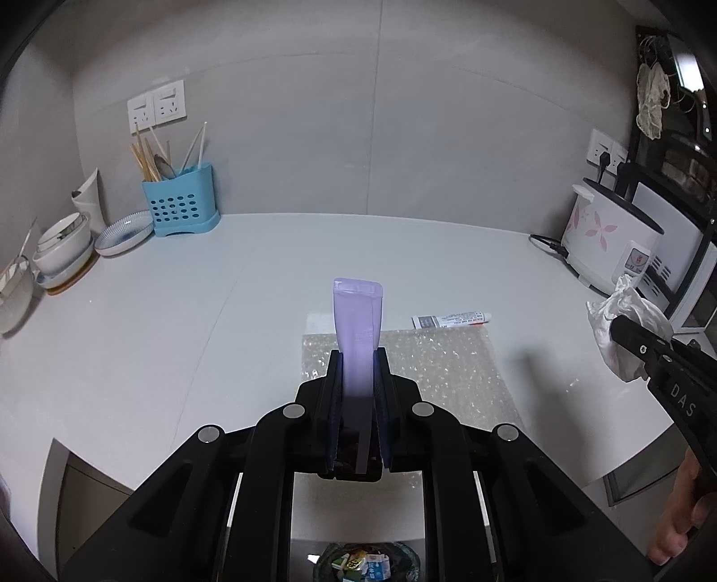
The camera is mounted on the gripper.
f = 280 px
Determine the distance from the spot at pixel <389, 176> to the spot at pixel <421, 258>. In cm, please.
18.8 cm
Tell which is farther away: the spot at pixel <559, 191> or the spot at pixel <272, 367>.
the spot at pixel <559, 191>
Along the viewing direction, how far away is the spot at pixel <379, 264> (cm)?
43.5 cm
